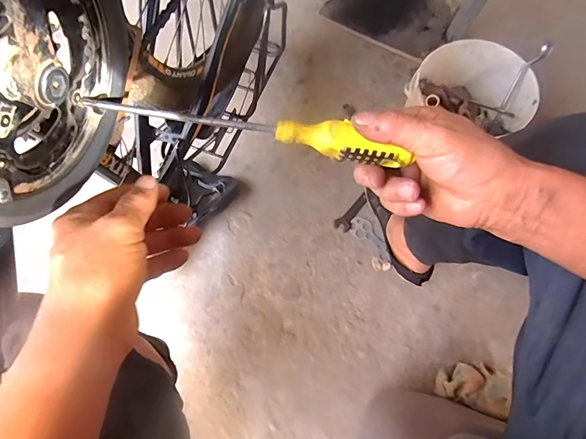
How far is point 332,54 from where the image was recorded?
952 millimetres

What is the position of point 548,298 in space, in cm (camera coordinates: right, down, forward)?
(22.9, 7.1, 37.3)

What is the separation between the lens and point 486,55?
29.89 inches

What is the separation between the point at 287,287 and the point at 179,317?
225 millimetres

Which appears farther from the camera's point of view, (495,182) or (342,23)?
(342,23)

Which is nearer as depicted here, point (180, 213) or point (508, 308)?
point (180, 213)

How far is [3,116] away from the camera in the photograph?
23.2cm

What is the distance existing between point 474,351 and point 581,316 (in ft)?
1.507

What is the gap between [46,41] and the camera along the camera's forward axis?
0.213m

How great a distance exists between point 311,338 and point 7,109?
0.660m

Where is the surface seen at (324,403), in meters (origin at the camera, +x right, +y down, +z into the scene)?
(0.058, 0.339, 0.744)

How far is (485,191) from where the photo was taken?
0.920 ft

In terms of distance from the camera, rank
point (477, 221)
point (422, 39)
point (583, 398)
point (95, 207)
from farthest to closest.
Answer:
point (422, 39) → point (583, 398) → point (477, 221) → point (95, 207)

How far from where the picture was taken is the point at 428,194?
1.043 feet

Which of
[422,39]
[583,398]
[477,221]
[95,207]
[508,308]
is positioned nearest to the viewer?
[95,207]

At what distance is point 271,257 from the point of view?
824mm

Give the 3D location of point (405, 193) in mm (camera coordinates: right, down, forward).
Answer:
(83, -19, 302)

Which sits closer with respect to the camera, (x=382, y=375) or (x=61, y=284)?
(x=61, y=284)

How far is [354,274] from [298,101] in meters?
0.420

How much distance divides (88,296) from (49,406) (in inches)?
2.13

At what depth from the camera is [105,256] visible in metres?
0.222

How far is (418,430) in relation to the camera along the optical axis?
0.506 meters

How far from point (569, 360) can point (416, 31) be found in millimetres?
843
